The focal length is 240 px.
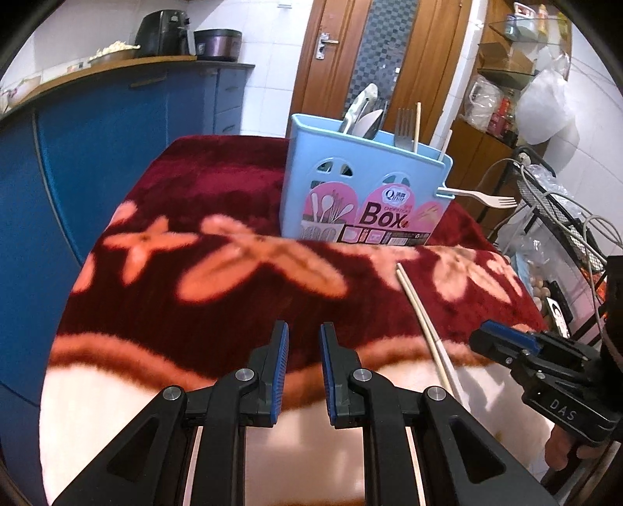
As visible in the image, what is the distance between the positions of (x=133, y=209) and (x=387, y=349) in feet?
0.988

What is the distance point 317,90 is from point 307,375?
143.2cm

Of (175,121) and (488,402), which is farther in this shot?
(175,121)

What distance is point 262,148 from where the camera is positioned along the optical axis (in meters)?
0.401

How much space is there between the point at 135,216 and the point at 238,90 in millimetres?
1229

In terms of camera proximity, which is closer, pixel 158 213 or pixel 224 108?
pixel 158 213

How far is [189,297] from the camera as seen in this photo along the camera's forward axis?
0.163 metres

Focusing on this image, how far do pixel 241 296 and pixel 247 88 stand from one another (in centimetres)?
145.3

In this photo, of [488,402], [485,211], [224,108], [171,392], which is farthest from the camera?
[224,108]

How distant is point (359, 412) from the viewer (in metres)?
0.065

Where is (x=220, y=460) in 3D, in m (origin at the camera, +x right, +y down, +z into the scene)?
(-0.021, 0.048, 0.042)

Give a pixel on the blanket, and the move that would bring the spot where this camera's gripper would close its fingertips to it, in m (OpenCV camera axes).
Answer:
(218,295), offset (-0.065, -0.013, 0.040)

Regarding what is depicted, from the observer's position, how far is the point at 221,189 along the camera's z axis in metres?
0.273

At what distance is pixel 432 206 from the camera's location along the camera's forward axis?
0.232 meters

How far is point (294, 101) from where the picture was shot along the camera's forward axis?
114.8cm

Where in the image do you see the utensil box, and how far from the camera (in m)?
(361, 187), 0.204 m

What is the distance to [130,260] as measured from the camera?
0.565 feet

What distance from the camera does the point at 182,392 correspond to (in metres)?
0.066

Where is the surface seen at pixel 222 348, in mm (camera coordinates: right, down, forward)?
(-54, 53, 143)
